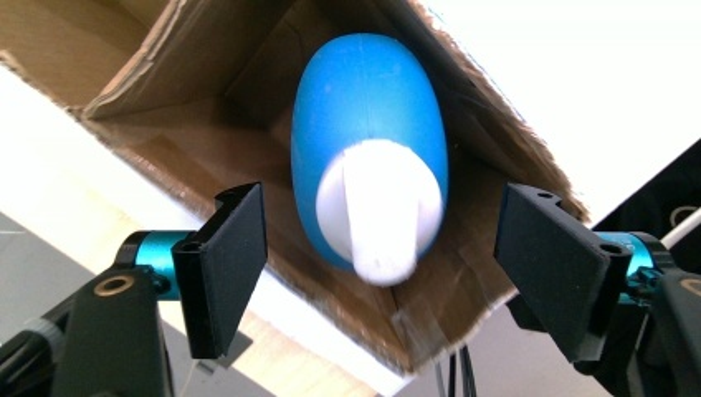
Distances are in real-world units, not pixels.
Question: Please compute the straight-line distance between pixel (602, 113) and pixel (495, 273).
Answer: Approximately 21.2cm.

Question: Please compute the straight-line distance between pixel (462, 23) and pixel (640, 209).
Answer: Approximately 33.2cm.

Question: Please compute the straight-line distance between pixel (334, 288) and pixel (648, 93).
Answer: Approximately 29.6cm.

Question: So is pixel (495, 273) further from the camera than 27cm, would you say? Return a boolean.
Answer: False

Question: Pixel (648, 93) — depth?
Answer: The depth is 27.7cm.

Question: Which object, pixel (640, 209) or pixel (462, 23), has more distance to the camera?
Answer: The more distant is pixel (640, 209).

